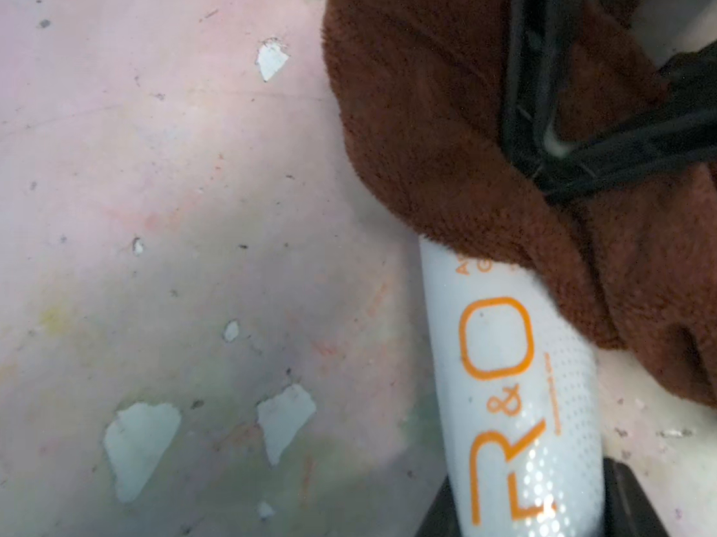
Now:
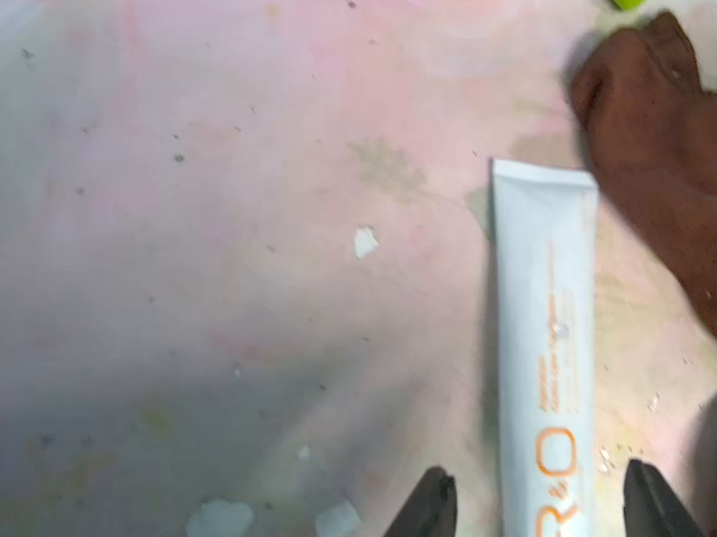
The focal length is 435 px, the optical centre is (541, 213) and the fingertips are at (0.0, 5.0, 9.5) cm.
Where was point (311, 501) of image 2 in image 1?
[249, 390]
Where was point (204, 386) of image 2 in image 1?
[103, 271]
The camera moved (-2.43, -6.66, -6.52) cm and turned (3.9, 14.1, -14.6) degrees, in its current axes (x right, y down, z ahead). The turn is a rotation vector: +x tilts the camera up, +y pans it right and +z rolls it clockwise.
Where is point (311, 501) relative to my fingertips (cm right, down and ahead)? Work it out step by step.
In image 1: (249, 390)
Lens distortion: small
With the camera's turn undone = (249, 390) rotated by (-3.9, -14.1, 14.6) degrees = (-9, 357)
Shift in x = -9 - 311 = -320 px
Pixels from centre = -9 - 541 = -550 px
Depth = (focal length * move right - pixels from centre * move ahead) / shift = (435 * (-2.43) - (-550) * (-6.52)) / (-320) = (-1057.05 - 3586) / (-320) = -4643.05 / (-320) = 14.5 cm
Right of the camera ~ -7.7 cm
Down from the camera ~ 9.0 cm
From the fingertips = (right, down, depth) - fingertips = (-7.7, 9.0, 14.5) - (0.0, 5.0, 9.5) = (-7.7, 4.0, 5.0) cm
Between the fingers? no
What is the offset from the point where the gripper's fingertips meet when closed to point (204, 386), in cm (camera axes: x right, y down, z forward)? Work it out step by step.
In image 1: (103, 271)
Lens distortion: small
With the camera's turn undone = (103, 271) rotated by (-3.9, -14.1, 14.6) degrees = (-199, 156)
Shift in x = -199 - 204 = -403 px
Pixels from centre = -199 - 541 = -740 px
Depth = (focal length * move right - pixels from centre * move ahead) / shift = (435 * (-2.43) - (-740) * (-6.52)) / (-403) = (-1057.05 - 4824.8) / (-403) = -5881.85 / (-403) = 14.6 cm
Right of the camera ~ -11.3 cm
Down from the camera ~ 5.4 cm
From the fingertips = (right, down, depth) - fingertips = (-11.3, 5.4, 14.6) - (0.0, 5.0, 9.5) = (-11.3, 0.4, 5.1) cm
Between the fingers? no
